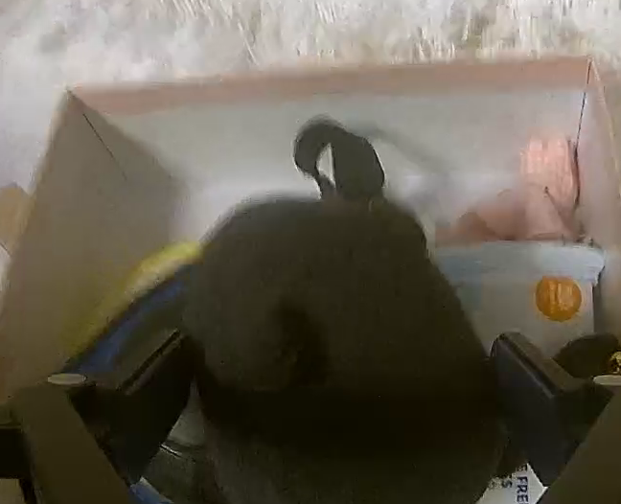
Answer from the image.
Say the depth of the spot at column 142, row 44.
290 mm
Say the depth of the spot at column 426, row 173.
282 mm
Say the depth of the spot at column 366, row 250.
125 mm
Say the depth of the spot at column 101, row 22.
288 mm
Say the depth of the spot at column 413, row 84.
244 mm
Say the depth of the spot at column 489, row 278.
249 mm
